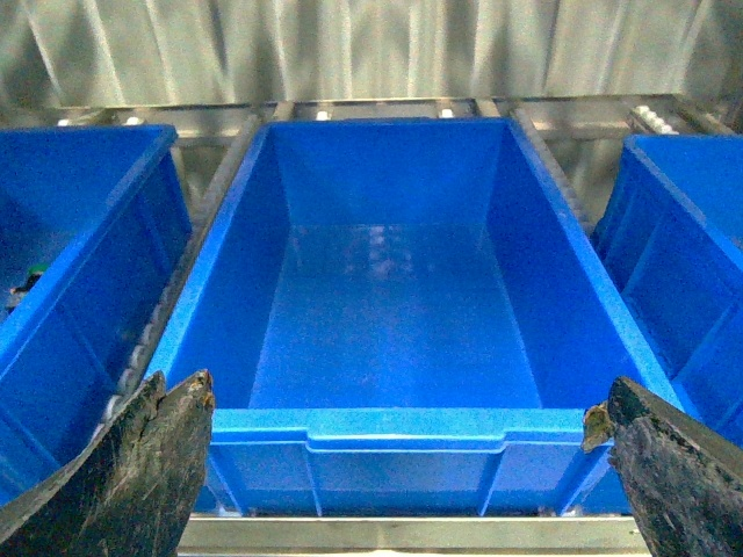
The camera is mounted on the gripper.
Question: How big is the gap between the gripper tips and the large deep blue plastic crate at (395, 424)?
a: 21 cm
b: 12 cm
Answer: a

